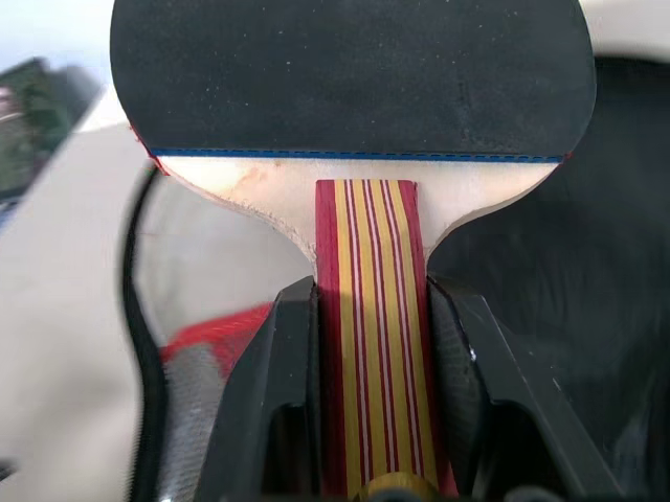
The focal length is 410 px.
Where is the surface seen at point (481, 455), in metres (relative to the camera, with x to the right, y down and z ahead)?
(0.023, 0.032, 0.063)

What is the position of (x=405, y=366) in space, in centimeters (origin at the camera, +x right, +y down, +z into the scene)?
(1.5, 2.2, 7.9)

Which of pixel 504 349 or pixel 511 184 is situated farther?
pixel 511 184

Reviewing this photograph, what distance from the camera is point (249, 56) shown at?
4.39 inches

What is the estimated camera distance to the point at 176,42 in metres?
0.11

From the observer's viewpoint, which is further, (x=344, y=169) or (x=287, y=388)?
(x=344, y=169)

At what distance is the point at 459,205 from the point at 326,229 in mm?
38

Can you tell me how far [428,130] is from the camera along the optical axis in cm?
11.3

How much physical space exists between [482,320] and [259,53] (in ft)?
0.29

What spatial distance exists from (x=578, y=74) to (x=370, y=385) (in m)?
0.11

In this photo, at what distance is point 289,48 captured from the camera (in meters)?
0.11

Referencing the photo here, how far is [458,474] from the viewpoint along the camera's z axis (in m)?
0.07

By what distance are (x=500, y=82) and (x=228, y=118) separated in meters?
0.08

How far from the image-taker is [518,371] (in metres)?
0.06

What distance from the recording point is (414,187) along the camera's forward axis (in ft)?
0.34

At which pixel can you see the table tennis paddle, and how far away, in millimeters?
(351, 72), 113 millimeters

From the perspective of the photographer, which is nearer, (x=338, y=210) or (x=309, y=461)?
(x=309, y=461)

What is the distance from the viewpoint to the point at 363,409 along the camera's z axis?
0.07 metres
